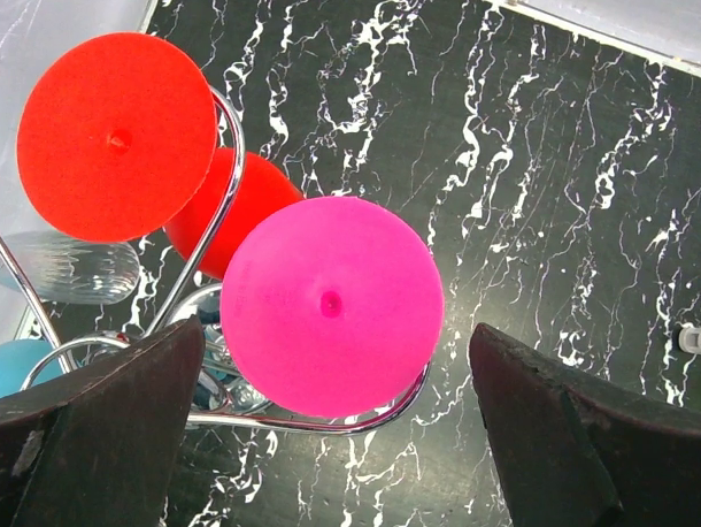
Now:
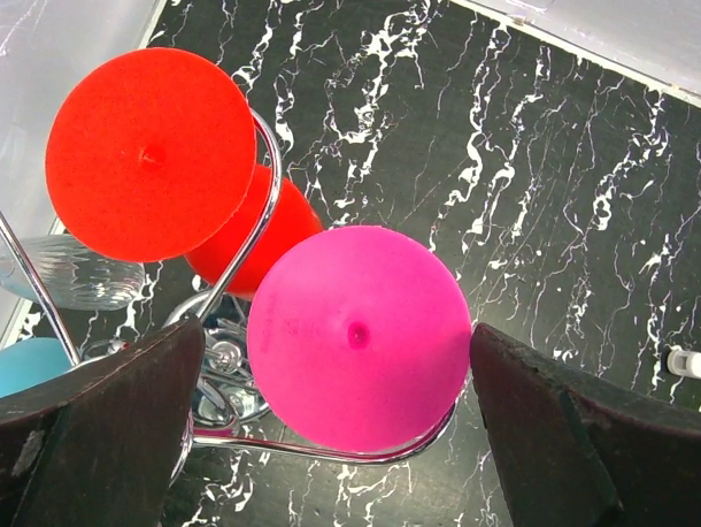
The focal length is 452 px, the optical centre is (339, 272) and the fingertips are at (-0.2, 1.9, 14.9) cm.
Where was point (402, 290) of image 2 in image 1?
[376, 259]
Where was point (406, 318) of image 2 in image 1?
[380, 287]
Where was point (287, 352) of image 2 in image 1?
[260, 323]
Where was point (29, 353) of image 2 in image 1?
[23, 349]
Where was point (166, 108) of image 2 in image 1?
[130, 92]
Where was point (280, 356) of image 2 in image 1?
[253, 327]
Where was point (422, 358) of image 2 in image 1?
[395, 327]
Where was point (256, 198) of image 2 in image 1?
[221, 177]
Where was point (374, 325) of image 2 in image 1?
[347, 294]
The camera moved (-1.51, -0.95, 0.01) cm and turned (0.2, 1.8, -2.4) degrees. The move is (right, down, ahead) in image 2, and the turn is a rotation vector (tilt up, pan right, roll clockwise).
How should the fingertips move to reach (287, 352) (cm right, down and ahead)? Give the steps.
Match in image 1: (260, 323)
Lens distortion: small
With the camera's turn undone = (260, 323) rotated by (-0.2, -1.8, 2.4) degrees = (243, 321)
Shift in x = 243 − 287 = -44 px
Pixels from centre = 243 − 339 = -96 px
Depth = (focal length × move right − pixels from centre × move ahead) / shift = (452 × (-1.51) − (-96) × 0.01) / (-44) = (-682.52 − (-0.96)) / (-44) = -681.56 / (-44) = 15.5 cm
Right of the camera = (x − centre x) × depth / focal length = (287 − 339) × 15.5 / 452 = -1.8 cm
Down from the camera = (y − centre y) × depth / focal length = (352 − 272) × 15.5 / 452 = 2.7 cm
From the fingertips = (right, down, depth) − fingertips = (-1.8, 2.7, 15.5) − (-0.2, 1.9, 14.9) = (-1.6, 0.8, 0.6) cm
Would the fingertips close on that exact spot? yes
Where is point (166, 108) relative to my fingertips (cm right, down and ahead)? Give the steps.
Match in image 1: (130, 92)
Lens distortion: small
With the camera's turn undone = (130, 92) rotated by (-0.2, -1.8, 2.4) degrees = (121, 82)
Shift in x = 121 − 166 = -45 px
Pixels from centre = 121 − 339 = -218 px
Depth = (focal length × move right − pixels from centre × move ahead) / shift = (452 × (-1.51) − (-218) × 0.01) / (-45) = (-682.52 − (-2.18)) / (-45) = -680.34 / (-45) = 15.1 cm
Right of the camera = (x − centre x) × depth / focal length = (166 − 339) × 15.1 / 452 = -5.8 cm
Down from the camera = (y − centre y) × depth / focal length = (108 − 272) × 15.1 / 452 = -5.5 cm
From the fingertips = (right, down, depth) − fingertips = (-5.8, -5.5, 15.1) − (-0.2, 1.9, 14.9) = (-5.6, -7.4, 0.2) cm
Would the fingertips close on that exact spot? no
